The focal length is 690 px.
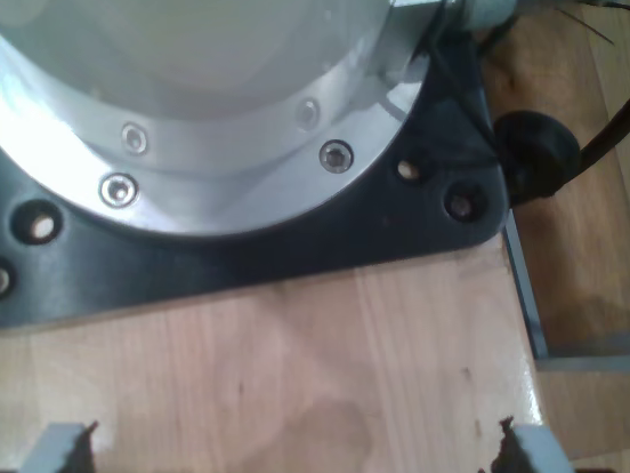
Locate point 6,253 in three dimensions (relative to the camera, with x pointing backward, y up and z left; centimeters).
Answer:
(-17.5, -0.4, 7.7)

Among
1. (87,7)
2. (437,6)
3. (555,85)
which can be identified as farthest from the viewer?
(555,85)

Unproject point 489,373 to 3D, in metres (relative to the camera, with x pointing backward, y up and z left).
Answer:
(-0.185, -0.036, -0.046)

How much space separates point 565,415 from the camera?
0.950 meters

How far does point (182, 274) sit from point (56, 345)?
36mm

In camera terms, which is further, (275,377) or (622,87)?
(622,87)

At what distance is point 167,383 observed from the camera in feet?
0.582

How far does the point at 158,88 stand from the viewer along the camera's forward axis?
98 millimetres

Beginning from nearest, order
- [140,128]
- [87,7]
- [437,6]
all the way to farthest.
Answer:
[87,7] < [140,128] < [437,6]

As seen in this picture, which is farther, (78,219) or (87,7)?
(78,219)

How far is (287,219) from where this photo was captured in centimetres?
16.7

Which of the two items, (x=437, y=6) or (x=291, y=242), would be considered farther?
(x=291, y=242)

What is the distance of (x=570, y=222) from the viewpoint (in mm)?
1013

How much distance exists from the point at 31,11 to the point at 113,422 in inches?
4.69

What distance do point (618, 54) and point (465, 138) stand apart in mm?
991

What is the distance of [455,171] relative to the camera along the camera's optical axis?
0.624 feet

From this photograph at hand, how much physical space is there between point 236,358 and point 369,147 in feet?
0.209

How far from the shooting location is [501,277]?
7.48 inches

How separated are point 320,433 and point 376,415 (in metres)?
0.015

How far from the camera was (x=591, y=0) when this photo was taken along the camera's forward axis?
16.0 centimetres

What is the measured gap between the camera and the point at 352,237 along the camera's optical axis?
0.183m

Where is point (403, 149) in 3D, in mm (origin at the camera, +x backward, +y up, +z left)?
(-173, 22, -22)

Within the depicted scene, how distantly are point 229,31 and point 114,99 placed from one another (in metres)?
0.027
